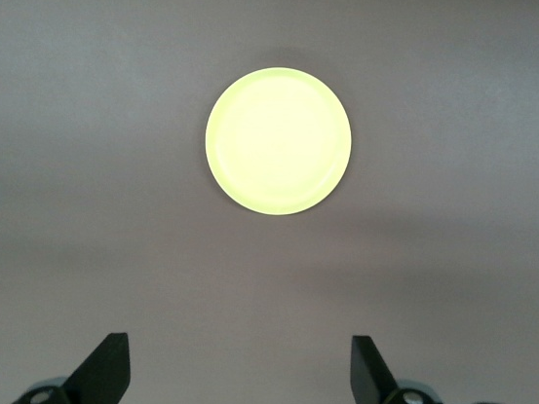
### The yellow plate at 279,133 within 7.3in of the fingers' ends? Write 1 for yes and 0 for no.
0

